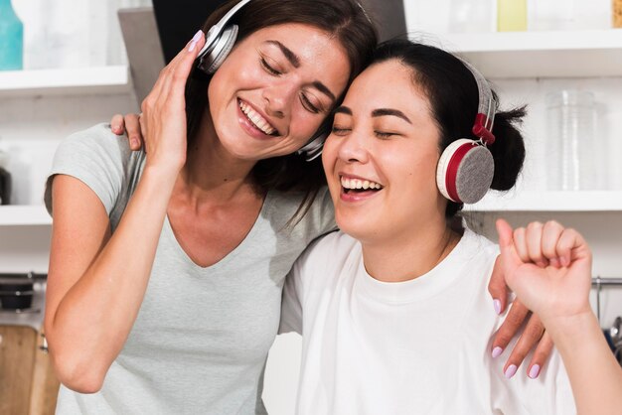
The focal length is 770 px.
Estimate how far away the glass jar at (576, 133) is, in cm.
192.6
